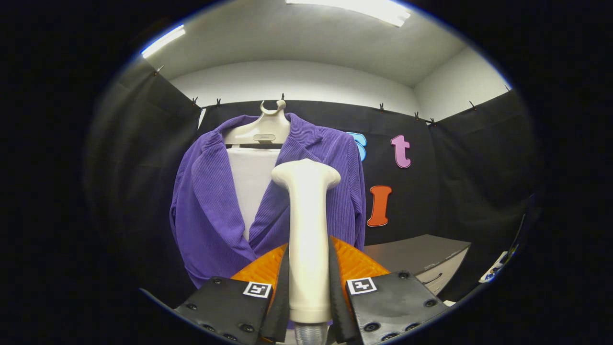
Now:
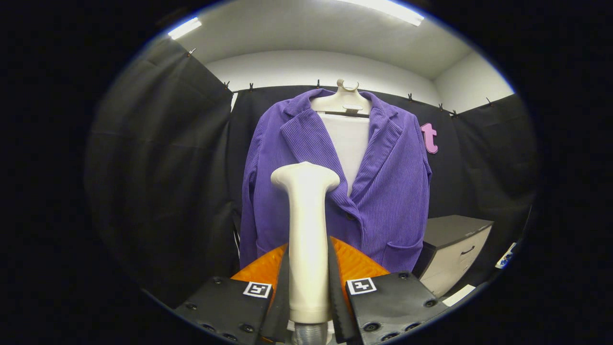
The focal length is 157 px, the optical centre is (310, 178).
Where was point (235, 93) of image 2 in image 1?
[203, 109]
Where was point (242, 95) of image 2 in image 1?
[209, 111]
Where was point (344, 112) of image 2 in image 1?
[258, 143]
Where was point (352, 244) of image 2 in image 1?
hidden
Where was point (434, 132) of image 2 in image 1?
[406, 144]
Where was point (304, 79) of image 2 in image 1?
[271, 92]
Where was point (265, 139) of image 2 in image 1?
[185, 176]
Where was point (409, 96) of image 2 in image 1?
[380, 106]
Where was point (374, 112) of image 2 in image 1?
[287, 143]
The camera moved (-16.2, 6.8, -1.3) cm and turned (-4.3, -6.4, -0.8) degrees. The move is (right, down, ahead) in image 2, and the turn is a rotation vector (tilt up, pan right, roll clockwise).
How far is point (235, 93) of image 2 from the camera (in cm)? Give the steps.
Match in image 1: (203, 109)
Lens distortion: too large to triangulate
Depth by eye: about 111.0 cm
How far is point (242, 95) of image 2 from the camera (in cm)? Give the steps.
Match in image 1: (209, 111)
Lens distortion: too large to triangulate
Depth by eye: about 109.2 cm
